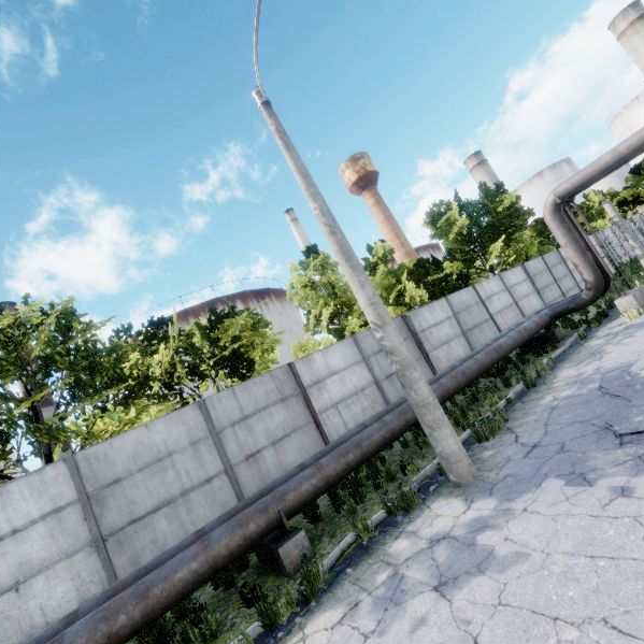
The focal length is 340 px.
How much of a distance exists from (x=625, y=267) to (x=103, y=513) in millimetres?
35116

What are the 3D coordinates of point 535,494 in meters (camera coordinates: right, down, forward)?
(2.99, 2.40, 4.79)

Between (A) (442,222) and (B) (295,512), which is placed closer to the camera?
(B) (295,512)

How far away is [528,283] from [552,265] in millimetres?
4063

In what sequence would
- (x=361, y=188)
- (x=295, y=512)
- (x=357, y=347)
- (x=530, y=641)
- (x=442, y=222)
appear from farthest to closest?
(x=361, y=188) > (x=442, y=222) > (x=357, y=347) > (x=295, y=512) > (x=530, y=641)

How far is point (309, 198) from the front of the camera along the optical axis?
7.05 m

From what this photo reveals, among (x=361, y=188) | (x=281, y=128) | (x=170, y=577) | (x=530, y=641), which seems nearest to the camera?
(x=530, y=641)

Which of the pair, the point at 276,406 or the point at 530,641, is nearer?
the point at 530,641

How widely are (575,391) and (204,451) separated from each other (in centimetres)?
884

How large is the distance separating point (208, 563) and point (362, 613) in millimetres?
2560

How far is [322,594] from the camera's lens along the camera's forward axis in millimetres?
4924

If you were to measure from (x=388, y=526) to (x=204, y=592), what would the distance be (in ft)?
13.6

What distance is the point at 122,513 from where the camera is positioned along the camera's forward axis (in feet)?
24.0

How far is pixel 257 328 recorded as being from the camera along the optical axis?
13.8m

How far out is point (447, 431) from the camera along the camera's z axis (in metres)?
6.10

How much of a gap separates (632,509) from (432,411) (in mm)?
2836

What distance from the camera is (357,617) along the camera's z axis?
4108 mm

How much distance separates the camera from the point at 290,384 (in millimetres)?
10404

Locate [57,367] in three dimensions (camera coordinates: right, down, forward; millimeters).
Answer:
(-6489, 1112, 8382)

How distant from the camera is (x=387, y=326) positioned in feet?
21.2

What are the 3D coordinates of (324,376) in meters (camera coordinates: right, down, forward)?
(0.07, 1.80, 11.23)

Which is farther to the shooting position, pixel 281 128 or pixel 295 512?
pixel 281 128

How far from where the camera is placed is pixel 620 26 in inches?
2793
